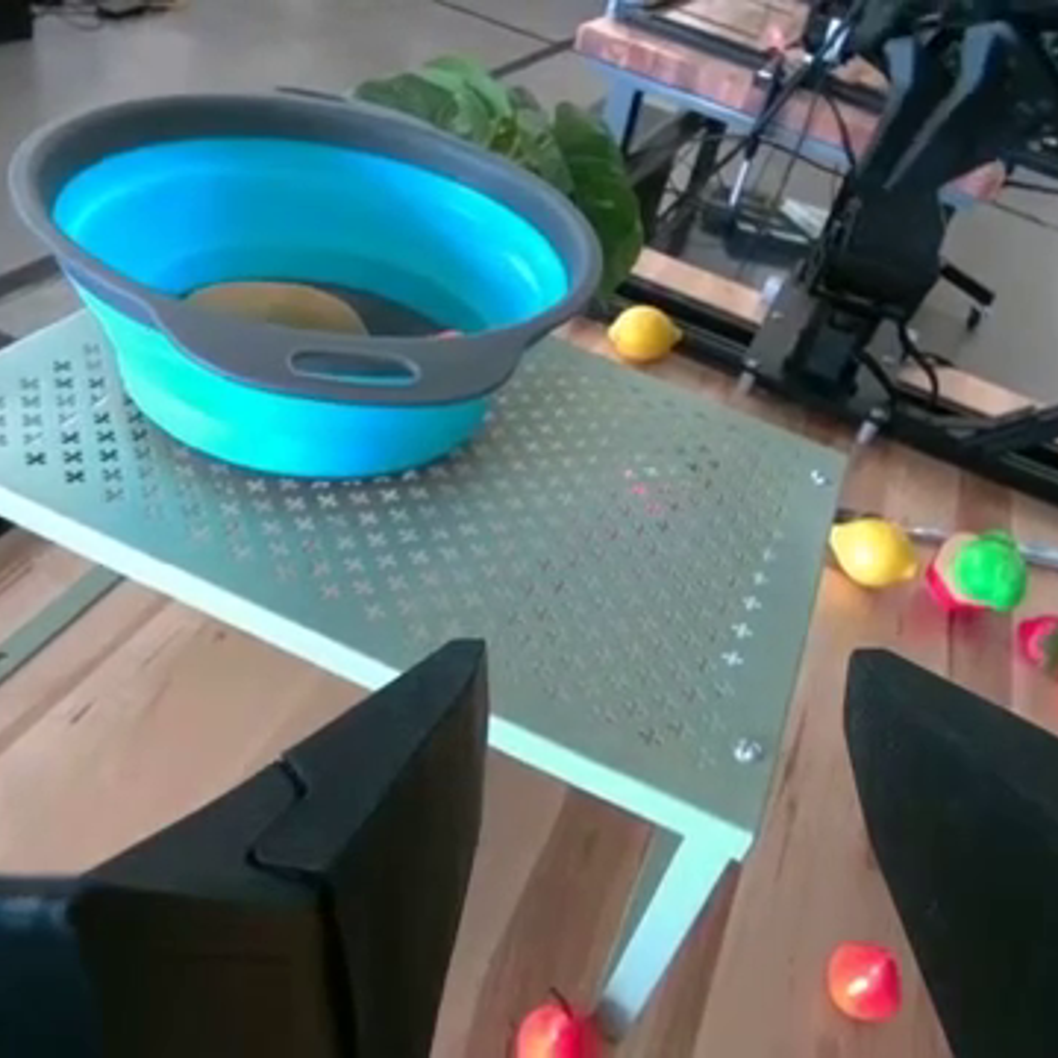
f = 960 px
The distance separating the blue bowl @ <183, 192> and the yellow fruit @ <877, 556> is roughly 441 mm.
The width across the blue bowl @ <183, 192> works out to 165 mm.
Seen from the camera, the blue bowl @ <183, 192> lies at a depth of 382 mm.
The yellow fruit @ <877, 556> lies at roughly 605 mm from the camera.
